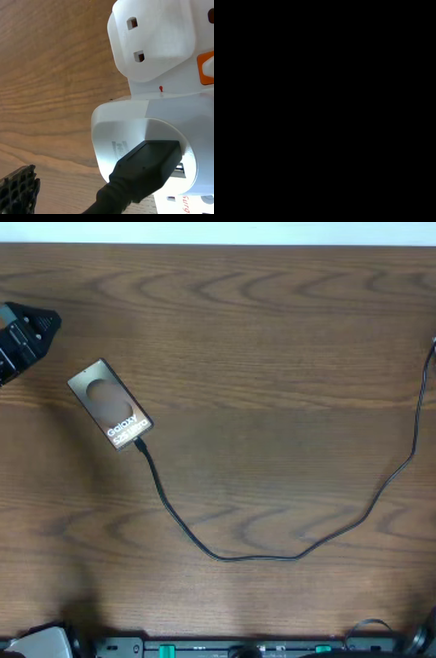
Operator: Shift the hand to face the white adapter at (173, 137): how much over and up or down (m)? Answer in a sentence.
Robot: I'd say 0.020 meters to the right and 0.029 meters up.
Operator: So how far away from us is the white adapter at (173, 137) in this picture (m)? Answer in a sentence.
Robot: It's 0.076 meters away.
